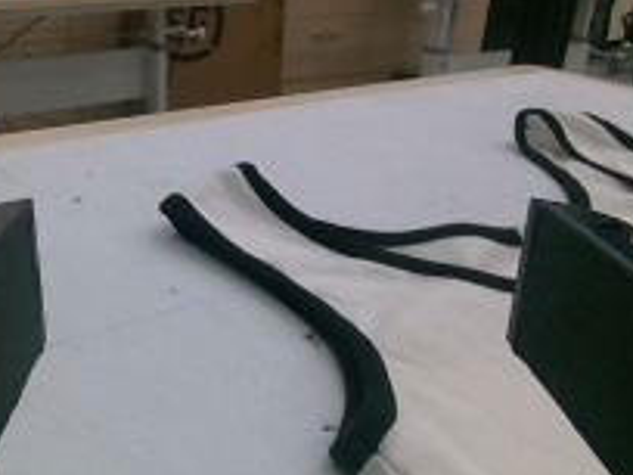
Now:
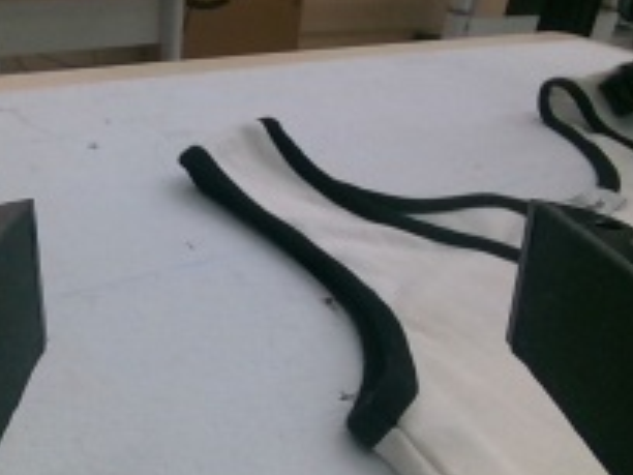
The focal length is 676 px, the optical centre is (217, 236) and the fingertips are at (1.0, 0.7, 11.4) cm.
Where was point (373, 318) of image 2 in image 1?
[353, 349]
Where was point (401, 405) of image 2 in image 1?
[381, 431]
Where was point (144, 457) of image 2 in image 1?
out of view
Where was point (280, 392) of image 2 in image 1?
[264, 427]
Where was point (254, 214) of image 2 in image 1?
[234, 256]
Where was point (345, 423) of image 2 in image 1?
[329, 454]
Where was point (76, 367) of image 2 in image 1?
[64, 415]
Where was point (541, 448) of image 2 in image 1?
[521, 467]
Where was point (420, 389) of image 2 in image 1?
[399, 415]
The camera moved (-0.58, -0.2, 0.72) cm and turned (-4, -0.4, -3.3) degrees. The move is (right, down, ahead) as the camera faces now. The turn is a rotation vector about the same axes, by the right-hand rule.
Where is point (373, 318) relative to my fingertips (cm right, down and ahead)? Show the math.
In image 1: (353, 349)
Lens distortion: small
Without the rotation = (353, 349) rotated by (4, 0.4, 3.3) degrees = (351, 309)
Disparity in x = 351 - 373 = -22 px
Pixels from centre = 351 - 217 = 134 px
Depth = (focal length * move right - pixels from centre * move ahead) / disparity = (676 * (-0.58) - 134 * 0.72) / (-22) = (-392.08 - 96.48) / (-22) = -488.56 / (-22) = 22.2 cm
Right of the camera = (x - centre x) * depth / focal length = (373 - 217) * 22.2 / 676 = 5.1 cm
Down from the camera = (y - centre y) * depth / focal length = (318 - 236) * 22.2 / 676 = 2.7 cm
Offset = (right, down, depth) - fingertips = (5.1, 2.7, 22.2) - (1.0, 0.7, 11.4) = (4.1, 2.0, 10.8) cm
Between the fingers? no
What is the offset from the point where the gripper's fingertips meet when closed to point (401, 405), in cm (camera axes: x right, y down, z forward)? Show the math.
In image 1: (381, 431)
Lens distortion: small
Without the rotation = (381, 431) rotated by (4, 0.4, 3.3) degrees = (373, 390)
Disparity in x = 373 - 401 = -28 px
Pixels from centre = 373 - 217 = 156 px
Depth = (focal length * move right - pixels from centre * move ahead) / disparity = (676 * (-0.58) - 156 * 0.72) / (-28) = (-392.08 - 112.32) / (-28) = -504.4 / (-28) = 18.0 cm
Right of the camera = (x - centre x) * depth / focal length = (401 - 217) * 18.0 / 676 = 4.9 cm
Down from the camera = (y - centre y) * depth / focal length = (405 - 236) * 18.0 / 676 = 4.5 cm
Offset = (right, down, depth) - fingertips = (4.9, 4.5, 18.0) - (1.0, 0.7, 11.4) = (3.9, 3.8, 6.6) cm
Between the fingers? no
